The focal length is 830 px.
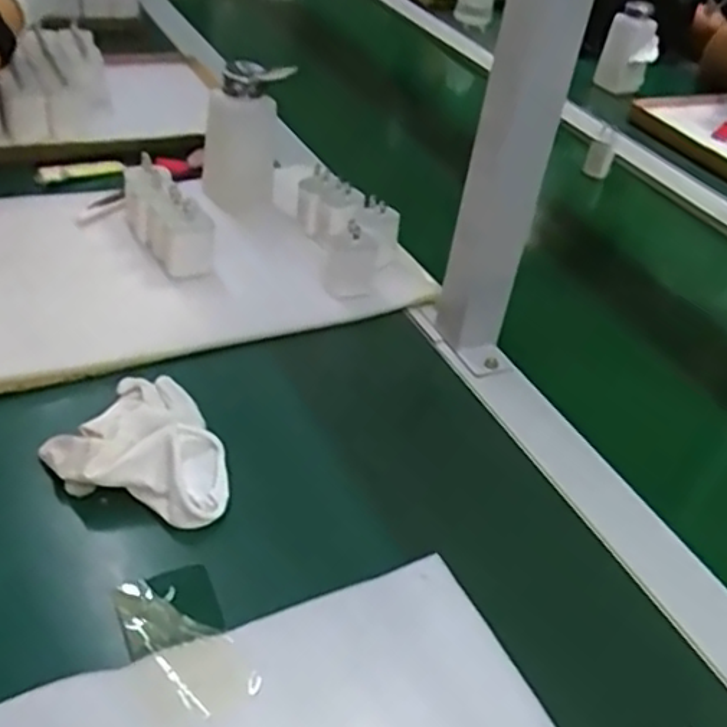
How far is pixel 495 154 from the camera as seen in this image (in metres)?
0.597

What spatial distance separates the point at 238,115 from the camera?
2.540 ft

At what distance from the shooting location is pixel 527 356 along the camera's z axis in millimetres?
929

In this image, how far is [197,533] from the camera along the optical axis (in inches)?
20.27

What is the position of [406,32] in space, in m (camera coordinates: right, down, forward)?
(0.097, -0.746, 1.869)

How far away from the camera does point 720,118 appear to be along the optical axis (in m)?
1.163

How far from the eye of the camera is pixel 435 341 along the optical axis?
702 millimetres

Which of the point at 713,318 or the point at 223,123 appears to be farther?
the point at 713,318

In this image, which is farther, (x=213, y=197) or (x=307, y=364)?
(x=213, y=197)

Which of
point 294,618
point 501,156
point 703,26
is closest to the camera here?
point 294,618

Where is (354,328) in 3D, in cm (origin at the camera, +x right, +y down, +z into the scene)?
(-0.7, -3.0, 71.4)

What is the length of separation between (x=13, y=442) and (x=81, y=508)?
75 mm

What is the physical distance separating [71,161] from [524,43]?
495 mm

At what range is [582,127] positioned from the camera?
1.023 meters

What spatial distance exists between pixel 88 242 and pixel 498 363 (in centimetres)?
36.6

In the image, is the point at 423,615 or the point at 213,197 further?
the point at 213,197

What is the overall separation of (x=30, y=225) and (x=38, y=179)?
0.294ft

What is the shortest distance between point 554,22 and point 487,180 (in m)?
0.119

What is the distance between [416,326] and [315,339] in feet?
0.293

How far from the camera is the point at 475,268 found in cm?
65.0

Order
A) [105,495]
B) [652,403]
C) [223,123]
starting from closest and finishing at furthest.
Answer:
[105,495]
[223,123]
[652,403]

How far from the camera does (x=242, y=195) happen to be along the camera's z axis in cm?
81.4

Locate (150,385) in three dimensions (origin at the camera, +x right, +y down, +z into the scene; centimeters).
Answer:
(-14.9, 1.5, 57.9)
